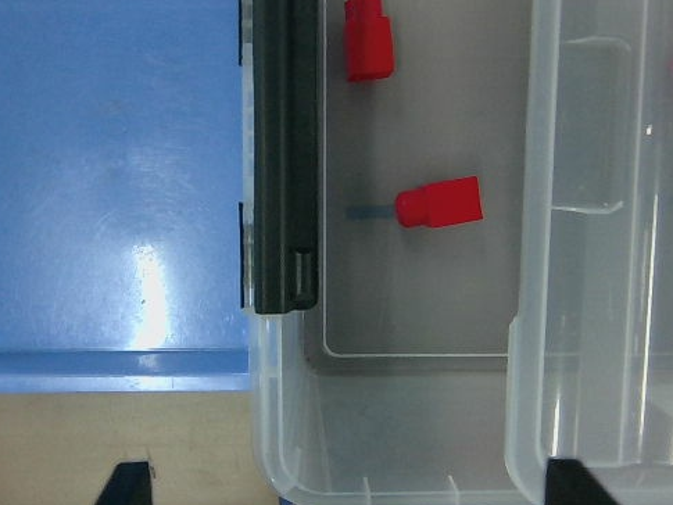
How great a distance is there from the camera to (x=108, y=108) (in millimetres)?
470

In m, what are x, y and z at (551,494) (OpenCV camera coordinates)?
(0.047, 0.053, 0.145)

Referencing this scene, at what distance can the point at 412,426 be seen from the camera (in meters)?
0.42

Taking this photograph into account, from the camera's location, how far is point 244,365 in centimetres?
47.9

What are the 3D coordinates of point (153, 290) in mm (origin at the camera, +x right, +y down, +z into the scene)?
(-140, 29, 485)

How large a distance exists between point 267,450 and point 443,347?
0.21 metres

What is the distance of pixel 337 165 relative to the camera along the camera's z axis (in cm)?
48.3

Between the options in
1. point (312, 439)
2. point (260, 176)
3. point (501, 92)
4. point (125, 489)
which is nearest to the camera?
point (125, 489)

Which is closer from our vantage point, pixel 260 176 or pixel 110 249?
pixel 260 176

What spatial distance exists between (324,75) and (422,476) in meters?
0.29

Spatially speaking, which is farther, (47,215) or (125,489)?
(47,215)

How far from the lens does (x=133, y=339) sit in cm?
48.8

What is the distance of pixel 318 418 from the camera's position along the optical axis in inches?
16.57

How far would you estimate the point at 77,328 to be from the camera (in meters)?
0.48

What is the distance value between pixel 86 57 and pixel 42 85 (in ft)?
0.13

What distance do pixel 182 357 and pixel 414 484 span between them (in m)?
0.22

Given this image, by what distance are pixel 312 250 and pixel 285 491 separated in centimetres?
12.4

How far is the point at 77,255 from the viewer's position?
1.570 feet

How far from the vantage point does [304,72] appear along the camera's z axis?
316mm

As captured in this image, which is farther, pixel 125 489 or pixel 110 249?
pixel 110 249

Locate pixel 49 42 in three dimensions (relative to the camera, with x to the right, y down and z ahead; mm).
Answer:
(-213, -156, 462)

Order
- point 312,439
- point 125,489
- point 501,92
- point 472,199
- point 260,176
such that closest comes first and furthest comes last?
point 125,489, point 260,176, point 312,439, point 472,199, point 501,92
